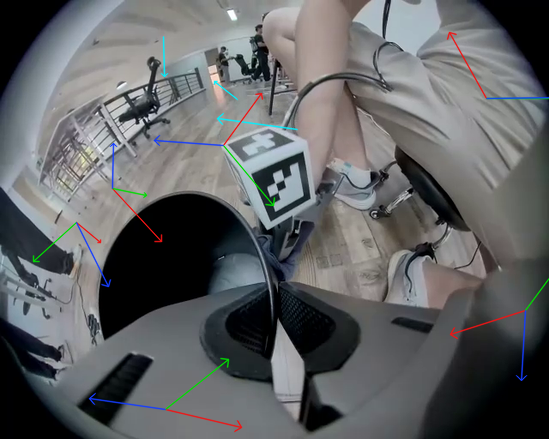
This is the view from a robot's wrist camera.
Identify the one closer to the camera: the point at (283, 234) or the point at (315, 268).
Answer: The point at (283, 234)
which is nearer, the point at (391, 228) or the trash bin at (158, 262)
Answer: The trash bin at (158, 262)
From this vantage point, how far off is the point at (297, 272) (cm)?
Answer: 30.9 centimetres
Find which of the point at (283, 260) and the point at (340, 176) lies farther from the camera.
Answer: The point at (283, 260)
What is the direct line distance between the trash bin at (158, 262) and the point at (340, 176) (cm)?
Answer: 31.1 centimetres
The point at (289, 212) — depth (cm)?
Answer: 13.1 centimetres
